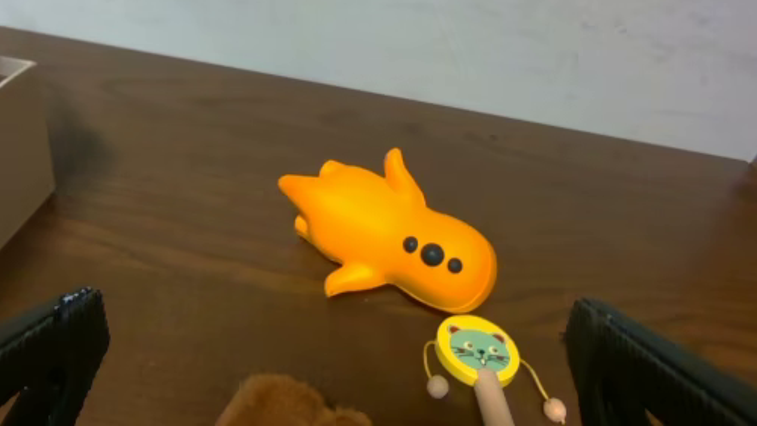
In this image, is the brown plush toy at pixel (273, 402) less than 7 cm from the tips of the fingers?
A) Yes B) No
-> B
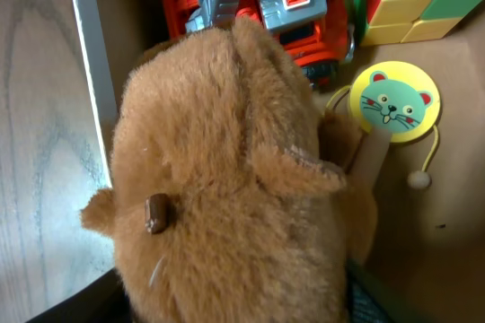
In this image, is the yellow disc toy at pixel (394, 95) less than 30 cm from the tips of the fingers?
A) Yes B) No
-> A
